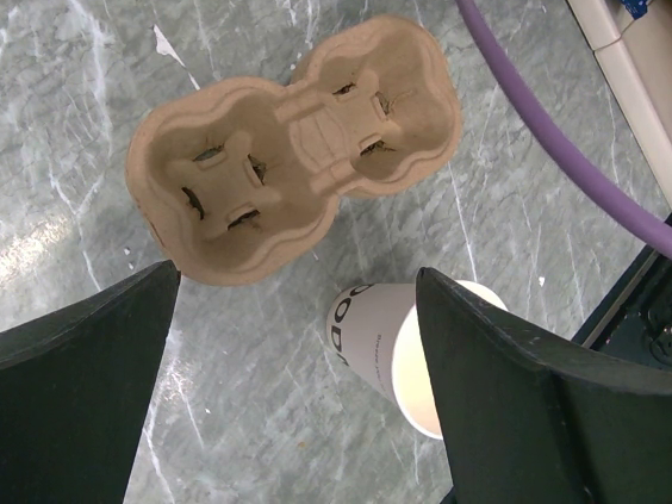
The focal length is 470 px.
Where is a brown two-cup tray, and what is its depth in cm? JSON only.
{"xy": [241, 165], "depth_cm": 29.6}
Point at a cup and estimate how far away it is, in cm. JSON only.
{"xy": [374, 331], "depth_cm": 27.1}
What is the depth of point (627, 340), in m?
0.490
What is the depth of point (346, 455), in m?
0.356
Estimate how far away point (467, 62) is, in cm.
41.1
